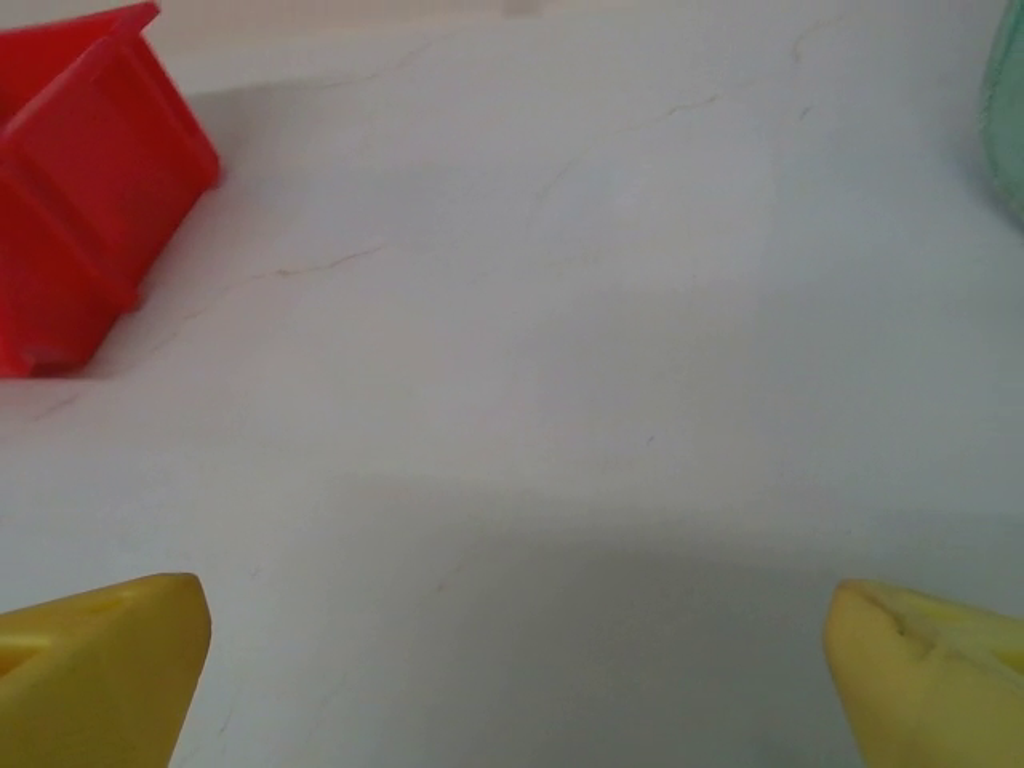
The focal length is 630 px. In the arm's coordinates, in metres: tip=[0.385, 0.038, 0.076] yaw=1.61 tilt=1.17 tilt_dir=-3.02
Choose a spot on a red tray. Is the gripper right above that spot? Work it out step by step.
Red tray: pixel (108, 159)
Where the gripper would land: (569, 712)
Error right in the image ≈ -0.176 m
Error up in the image ≈ 0.203 m
Image right, in the arm's axes = (cos(yaw), sin(yaw)) = (cos(1.61), sin(1.61)) = (-0.039, 0.999)
Image up, in the arm's axes = (-sin(yaw), cos(yaw)) = (-0.999, -0.039)
Move = error right · image right + error up · image up = -0.176 · (-0.039, 0.999) + 0.203 · (-0.999, -0.039) = (-0.196, -0.184) m
New position = tip + move = (0.385, 0.038) + (-0.196, -0.184) = (0.189, -0.146) m
Length of the move = √((-0.196)² + (-0.184)²) = 0.269 m
Lined up (within 0.02 m)? 0.269 ≥ 0.02, so no
